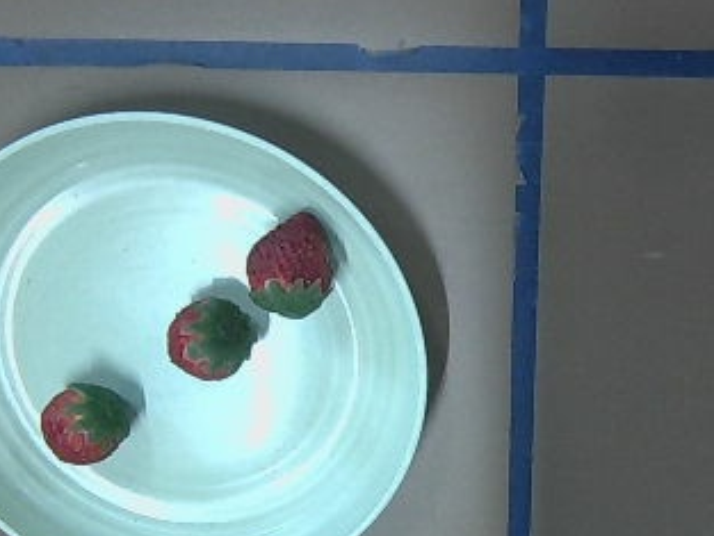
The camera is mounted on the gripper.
The distance between the lens and the point at [407, 35] is sixteen inches.
The distance from the camera to the point at [708, 391] is seventeen inches.
The distance from the camera to the point at [163, 293] is seventeen inches.
The distance from the camera to the point at [516, 459] is seventeen inches.
In camera coordinates, the point at [550, 343] has a depth of seventeen inches.
distance from the point at [62, 270] to the point at [516, 459] is roughly eight inches
